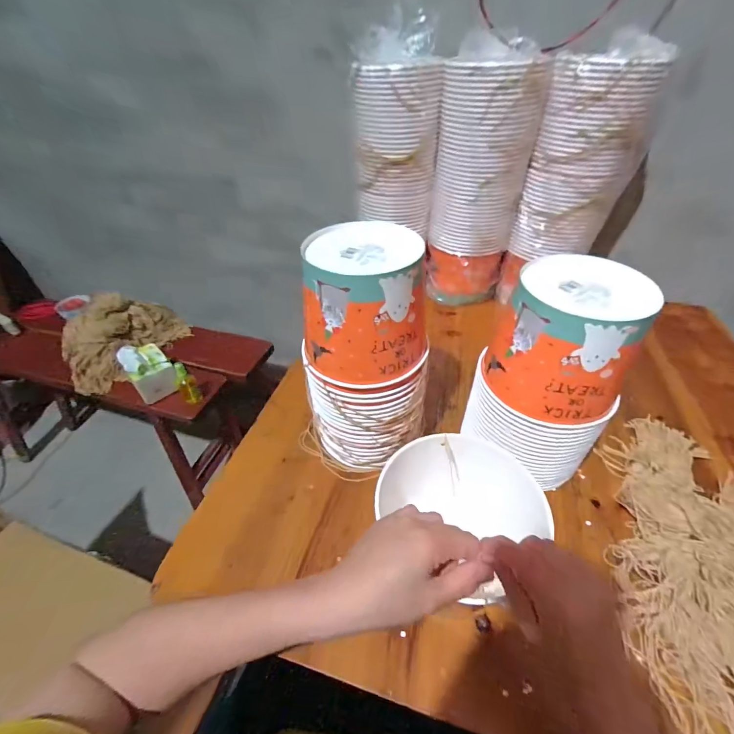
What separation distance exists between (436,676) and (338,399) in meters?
0.298

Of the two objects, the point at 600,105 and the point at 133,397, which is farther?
the point at 133,397

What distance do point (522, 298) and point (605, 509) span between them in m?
0.318

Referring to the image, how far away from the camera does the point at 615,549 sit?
42.0 centimetres

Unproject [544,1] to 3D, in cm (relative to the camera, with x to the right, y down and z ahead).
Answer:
(30.8, -63.4, 62.0)

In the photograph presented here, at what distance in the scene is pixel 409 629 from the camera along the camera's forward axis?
37.7cm

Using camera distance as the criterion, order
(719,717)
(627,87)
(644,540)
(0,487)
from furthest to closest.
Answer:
(0,487) > (627,87) > (644,540) > (719,717)

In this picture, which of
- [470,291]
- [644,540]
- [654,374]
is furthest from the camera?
[470,291]

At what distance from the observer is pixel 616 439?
1.796 feet

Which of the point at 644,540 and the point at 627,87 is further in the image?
the point at 627,87

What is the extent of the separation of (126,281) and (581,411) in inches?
45.27

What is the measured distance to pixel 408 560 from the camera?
25.9 centimetres

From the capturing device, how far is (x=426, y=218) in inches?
29.41

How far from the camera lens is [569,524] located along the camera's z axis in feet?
1.495

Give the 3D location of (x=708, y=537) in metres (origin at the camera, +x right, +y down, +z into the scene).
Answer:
(0.383, 0.191, 0.395)

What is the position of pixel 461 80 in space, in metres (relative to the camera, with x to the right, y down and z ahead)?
(0.155, -0.471, 0.586)

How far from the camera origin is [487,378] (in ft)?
1.444

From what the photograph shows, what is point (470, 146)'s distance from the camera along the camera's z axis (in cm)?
63.3

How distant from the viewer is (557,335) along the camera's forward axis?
1.133 ft

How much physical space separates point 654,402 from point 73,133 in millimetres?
1244

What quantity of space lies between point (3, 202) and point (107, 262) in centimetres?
22.8

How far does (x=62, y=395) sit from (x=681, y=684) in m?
1.653

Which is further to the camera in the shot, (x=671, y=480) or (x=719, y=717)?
(x=671, y=480)
